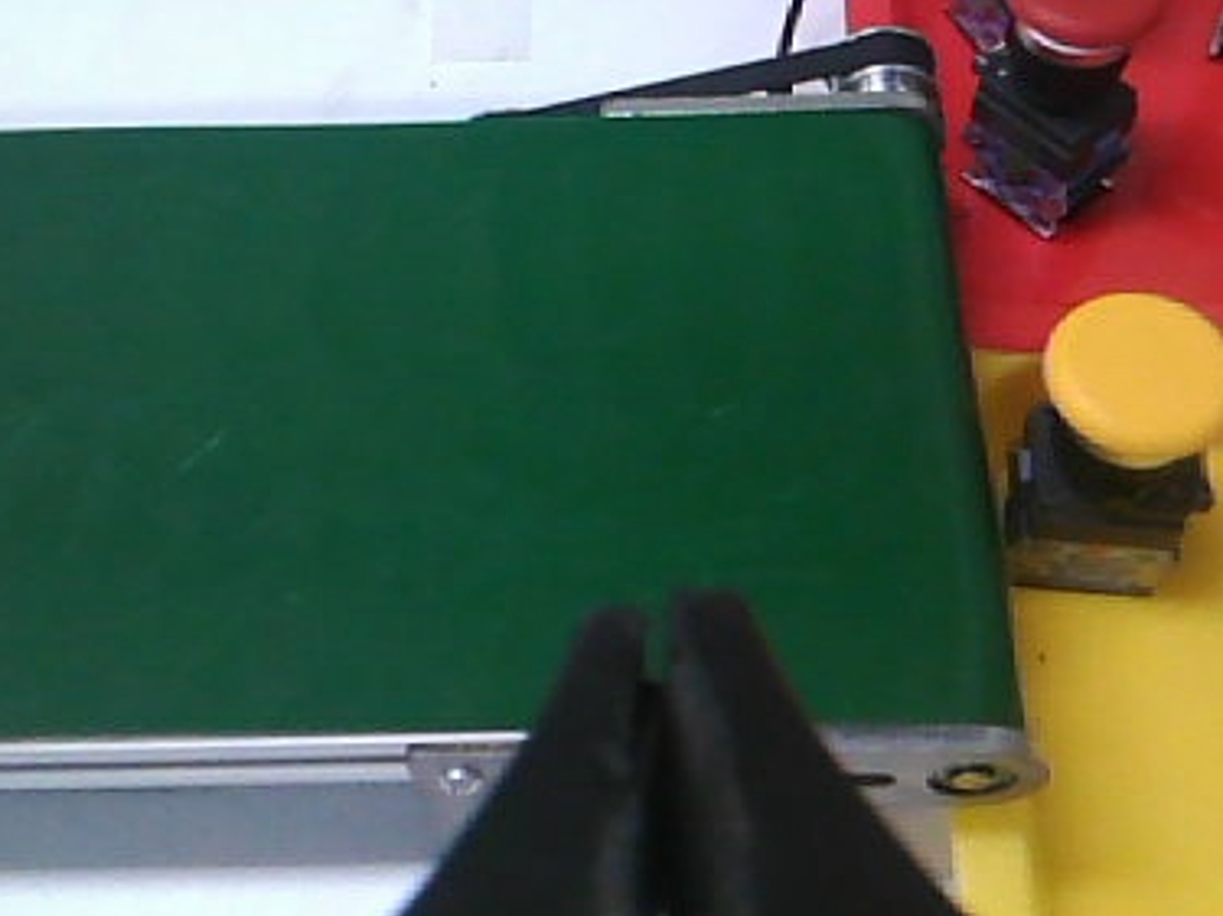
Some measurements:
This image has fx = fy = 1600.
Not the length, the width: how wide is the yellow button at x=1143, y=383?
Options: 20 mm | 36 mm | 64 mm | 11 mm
36 mm
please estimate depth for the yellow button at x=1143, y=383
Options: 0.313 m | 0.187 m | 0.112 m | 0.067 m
0.313 m
